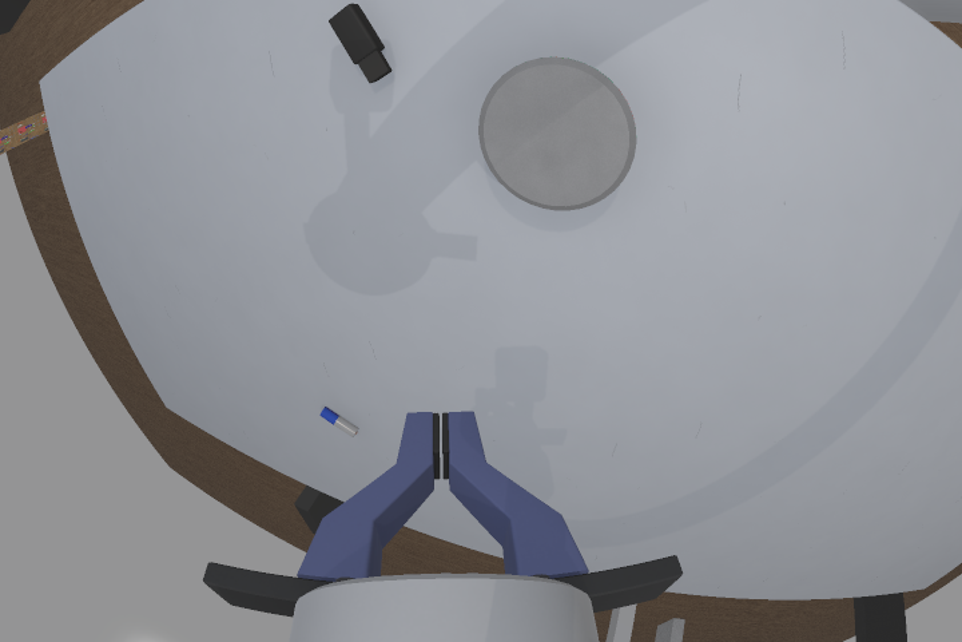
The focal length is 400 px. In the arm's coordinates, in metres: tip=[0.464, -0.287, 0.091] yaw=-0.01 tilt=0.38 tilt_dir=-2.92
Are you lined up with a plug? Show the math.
Plug: at (361, 42)
Going straight down, the gripper lands at: (535, 218)
Gap right in the picture ≈ -0.113 m
Gap up in the picture ≈ 0.114 m
Picture right, in the arm's axes = (cos(yaw), sin(yaw)) = (cos(-0.01), sin(-0.01)) = (1.000, -0.010)
Picture up, in the arm's axes = (-sin(yaw), cos(yaw)) = (0.010, 1.000)
Move = gap right * picture right + gap up * picture up = -0.113 * (1.000, -0.010) + 0.114 * (0.010, 1.000) = (-0.112, 0.115) m
New position = tip + move = (0.464, -0.287) + (-0.112, 0.115) = (0.352, -0.172) m
Length of the move = sqrt((-0.112)^2 + 0.115^2) = 0.161 m
Lined up (within 0.02 m)? 0.161 >= 0.02, so no
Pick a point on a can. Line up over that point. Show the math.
Can: at (557, 134)
Going straight down, the gripper lands at: (535, 218)
Gap right in the picture ≈ 0.011 m
Gap up in the picture ≈ 0.063 m
Picture right, in the arm's axes = (cos(yaw), sin(yaw)) = (cos(-0.01), sin(-0.01)) = (1.000, -0.010)
Picture up, in the arm's axes = (-sin(yaw), cos(yaw)) = (0.010, 1.000)
Move = gap right * picture right + gap up * picture up = 0.011 * (1.000, -0.010) + 0.063 * (0.010, 1.000) = (0.012, 0.063) m
New position = tip + move = (0.464, -0.287) + (0.012, 0.063) = (0.476, -0.224) m
Length of the move = sqrt(0.012^2 + 0.063^2) = 0.064 m
Lined up before the move (within 0.02 m)? 0.064 >= 0.02, so no
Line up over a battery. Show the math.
Battery: at (338, 421)
Going straight down, the gripper lands at: (535, 218)
Gap right in the picture ≈ -0.198 m
Gap up in the picture ≈ -0.285 m
Picture right, in the arm's axes = (cos(yaw), sin(yaw)) = (cos(-0.01), sin(-0.01)) = (1.000, -0.010)
Picture up, in the arm's axes = (-sin(yaw), cos(yaw)) = (0.010, 1.000)
Move = gap right * picture right + gap up * picture up = -0.198 * (1.000, -0.010) + (-0.285) * (0.010, 1.000) = (-0.201, -0.283) m
New position = tip + move = (0.464, -0.287) + (-0.201, -0.283) = (0.263, -0.570) m
Length of the move = sqrt((-0.201)^2 + (-0.283)^2) = 0.347 m
Lined up before the move (within 0.02 m)? 0.347 >= 0.02, so no
